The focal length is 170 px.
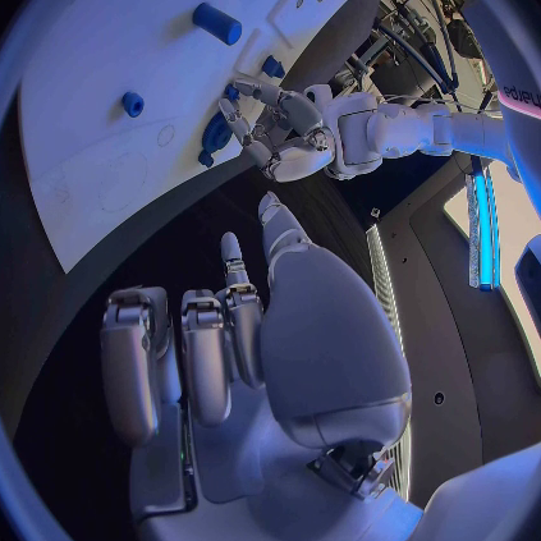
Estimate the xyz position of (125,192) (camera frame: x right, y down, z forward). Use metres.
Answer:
(-0.165, -0.071, 0.149)

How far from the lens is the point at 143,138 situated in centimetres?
12.6

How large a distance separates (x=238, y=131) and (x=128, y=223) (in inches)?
7.55

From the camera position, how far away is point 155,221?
276 mm

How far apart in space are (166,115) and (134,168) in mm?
56

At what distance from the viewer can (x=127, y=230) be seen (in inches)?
8.24

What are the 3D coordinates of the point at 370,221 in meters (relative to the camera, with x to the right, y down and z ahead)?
(1.856, -0.733, 2.846)

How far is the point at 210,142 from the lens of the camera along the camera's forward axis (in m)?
0.22

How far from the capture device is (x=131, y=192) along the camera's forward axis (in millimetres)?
157

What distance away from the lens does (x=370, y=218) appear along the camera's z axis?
110.70 inches

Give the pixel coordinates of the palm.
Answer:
[319, 337]

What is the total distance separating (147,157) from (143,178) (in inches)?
0.96

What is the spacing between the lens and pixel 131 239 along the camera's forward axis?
22.9cm

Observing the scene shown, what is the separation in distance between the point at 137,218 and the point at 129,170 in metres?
0.11

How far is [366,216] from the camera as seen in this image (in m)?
2.83
